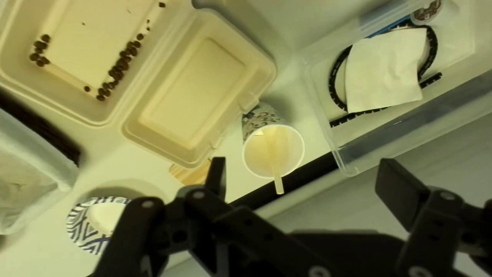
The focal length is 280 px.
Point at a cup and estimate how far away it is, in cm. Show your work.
Location: (274, 149)
Endpoints: (242, 121), (293, 170)
Size in the image = sqrt((293 - 242)^2 + (170 - 121)^2) = 71 px
True size: about 11.1 cm
Depth = focal length * true size / size in the image = 280 * 11.1 / 71 = 43.8 cm
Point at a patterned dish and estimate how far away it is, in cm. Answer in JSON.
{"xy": [94, 214], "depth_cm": 52.7}
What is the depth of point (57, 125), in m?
0.43
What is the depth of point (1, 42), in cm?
35.3
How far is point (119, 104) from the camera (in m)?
0.41
